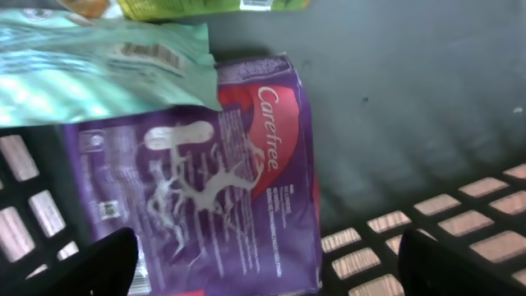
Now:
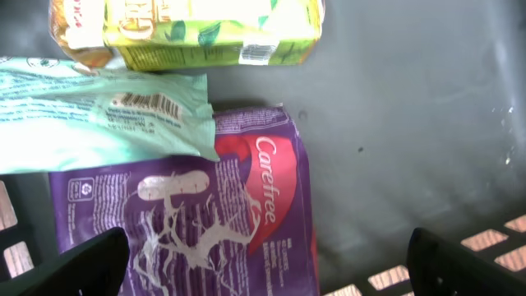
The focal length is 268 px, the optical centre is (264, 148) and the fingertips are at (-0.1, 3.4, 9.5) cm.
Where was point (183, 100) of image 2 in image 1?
[184, 50]
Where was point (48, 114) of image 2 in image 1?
[50, 66]
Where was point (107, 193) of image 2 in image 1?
[116, 144]
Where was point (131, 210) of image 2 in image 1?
[141, 160]
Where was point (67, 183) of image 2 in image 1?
[79, 135]
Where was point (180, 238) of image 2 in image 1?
[188, 184]
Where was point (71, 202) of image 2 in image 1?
[84, 153]
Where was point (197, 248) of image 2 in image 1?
[204, 193]
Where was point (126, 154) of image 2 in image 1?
[130, 106]
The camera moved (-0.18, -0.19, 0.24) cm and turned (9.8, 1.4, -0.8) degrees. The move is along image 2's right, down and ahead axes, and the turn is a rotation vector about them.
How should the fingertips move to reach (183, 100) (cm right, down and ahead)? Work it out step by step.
In image 1: (184, 50)
Lens distortion: small
Without the rotation = (184, 50) rotated by (-9.8, -1.4, 0.8) degrees = (182, 98)
Disparity in y = 98 - 100 = -2 px, too small to triangulate
Estimated depth ≈ 13.2 cm
Right of the camera = (x - centre x) * depth / focal length = (183 - 264) * 13.2 / 268 = -4.0 cm
Down from the camera = (y - centre y) * depth / focal length = (100 - 148) * 13.2 / 268 = -2.4 cm
Offset = (right, down, depth) - fingertips = (-4.0, -2.4, 13.2) - (-0.1, 3.4, 9.5) = (-3.9, -5.8, 3.7) cm
Between the fingers? no
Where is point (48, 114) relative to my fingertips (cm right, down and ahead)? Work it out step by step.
In image 1: (50, 66)
Lens distortion: small
Without the rotation = (50, 66) rotated by (-9.8, -1.4, 0.8) degrees = (48, 110)
Disparity in y = 110 - 114 = -4 px, too small to triangulate
Estimated depth ≈ 10.0 cm
Right of the camera = (x - centre x) * depth / focal length = (48 - 264) * 10.0 / 268 = -8.1 cm
Down from the camera = (y - centre y) * depth / focal length = (114 - 148) * 10.0 / 268 = -1.3 cm
Offset = (right, down, depth) - fingertips = (-8.1, -1.3, 10.0) - (-0.1, 3.4, 9.5) = (-8.0, -4.7, 0.5) cm
Between the fingers? no
